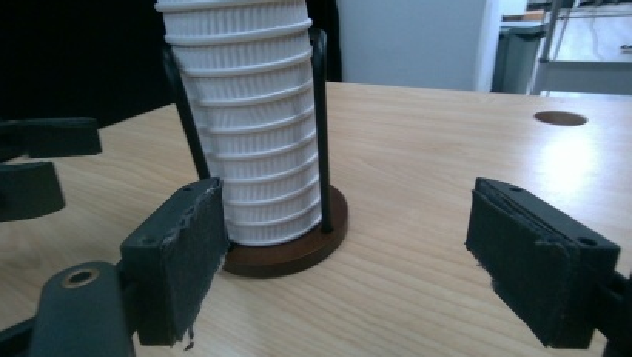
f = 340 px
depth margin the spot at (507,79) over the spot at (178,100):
204.5 centimetres
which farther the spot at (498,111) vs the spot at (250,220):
The spot at (498,111)
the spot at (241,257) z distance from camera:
20.3 centimetres
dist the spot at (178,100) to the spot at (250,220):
7.8 centimetres
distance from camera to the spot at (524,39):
205.2 centimetres
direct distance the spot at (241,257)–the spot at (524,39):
245.9 centimetres
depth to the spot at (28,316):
19.2 centimetres
